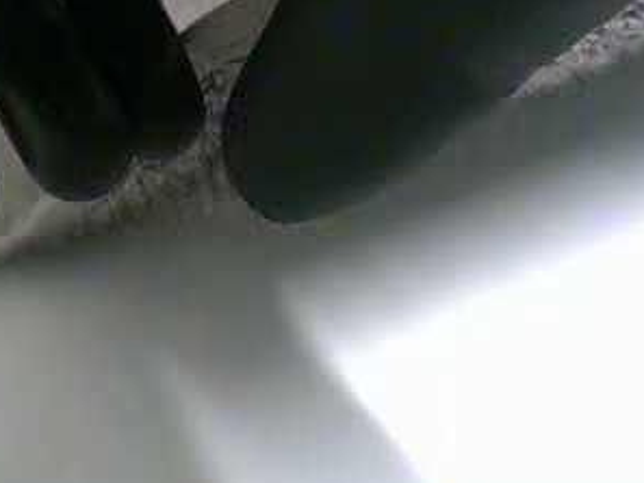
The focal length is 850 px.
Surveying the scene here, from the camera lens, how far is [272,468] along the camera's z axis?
237 mm

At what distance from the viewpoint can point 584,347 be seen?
0.879ft

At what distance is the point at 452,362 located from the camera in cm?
26.1

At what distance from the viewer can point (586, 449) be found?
9.82 inches

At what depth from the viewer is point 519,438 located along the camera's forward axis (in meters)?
0.249

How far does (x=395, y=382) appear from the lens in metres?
0.256
